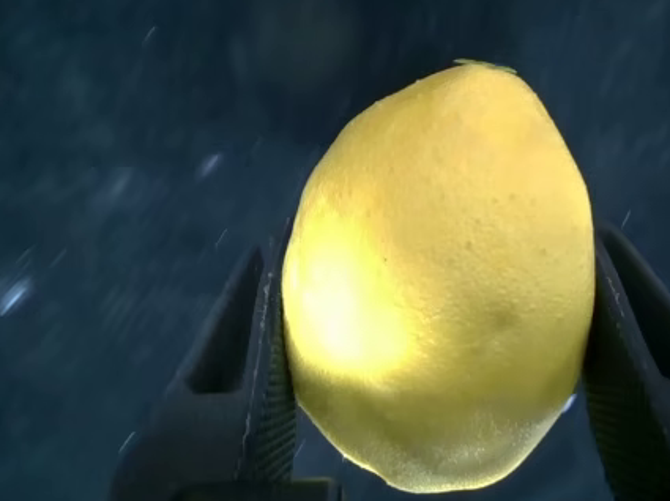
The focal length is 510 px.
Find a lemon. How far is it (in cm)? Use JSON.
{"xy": [437, 270], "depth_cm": 8.4}
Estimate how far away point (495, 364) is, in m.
0.09
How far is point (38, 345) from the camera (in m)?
0.15
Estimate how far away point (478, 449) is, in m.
0.09
